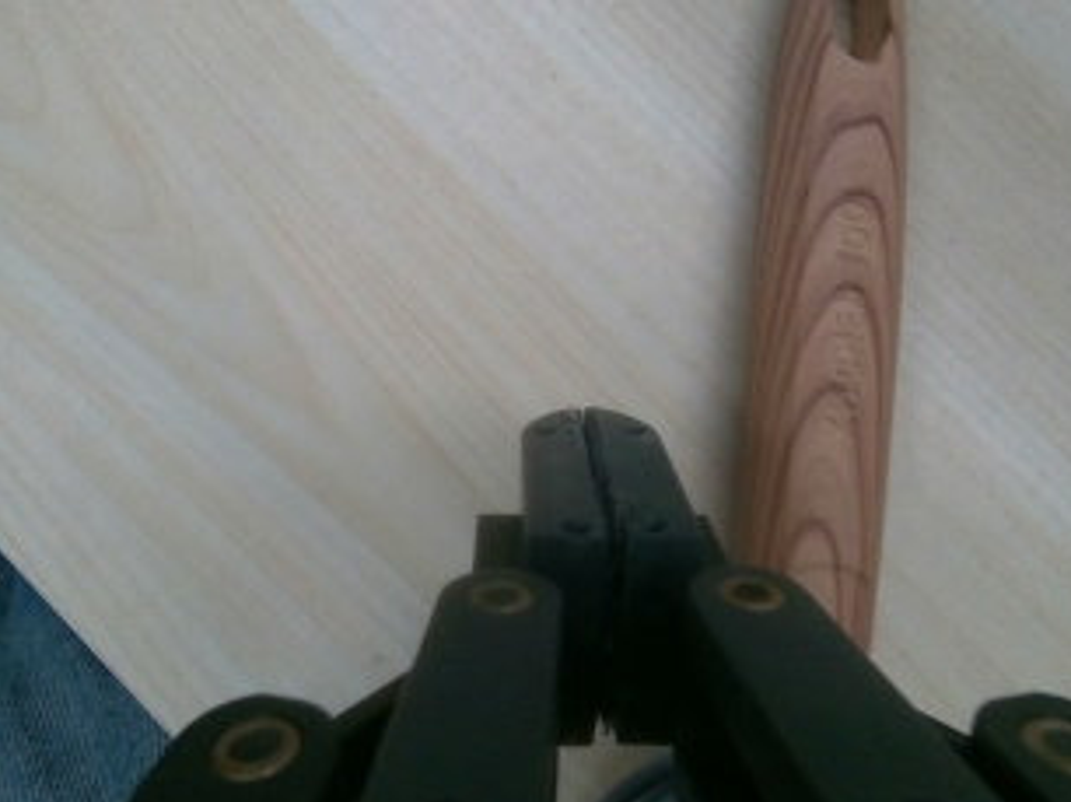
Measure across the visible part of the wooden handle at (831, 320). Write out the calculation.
True size: about 2.3 cm
Edge pixels: (750, 314), (896, 325)
Apparent size = sqrt((896 - 750)^2 + (325 - 314)^2) = 146 px
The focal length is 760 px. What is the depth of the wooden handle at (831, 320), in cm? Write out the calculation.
Distance from the camera = focal length * true size / apparent size = 760 * 2.3 / 146 = 12.0 cm
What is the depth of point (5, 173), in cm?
13.8
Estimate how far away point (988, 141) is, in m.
0.127
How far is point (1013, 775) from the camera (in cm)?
5.2
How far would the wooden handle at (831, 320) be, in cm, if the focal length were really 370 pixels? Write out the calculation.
Distance from the camera = focal length * true size / apparent size = 370 * 2.3 / 146 = 5.8 cm
